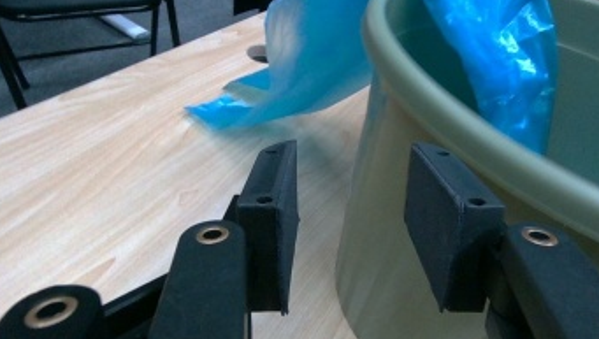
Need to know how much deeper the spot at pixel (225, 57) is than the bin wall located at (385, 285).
0.282 metres

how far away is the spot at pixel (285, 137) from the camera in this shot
0.398 metres

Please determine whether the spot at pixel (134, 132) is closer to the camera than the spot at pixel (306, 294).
No

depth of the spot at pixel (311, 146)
0.394 metres

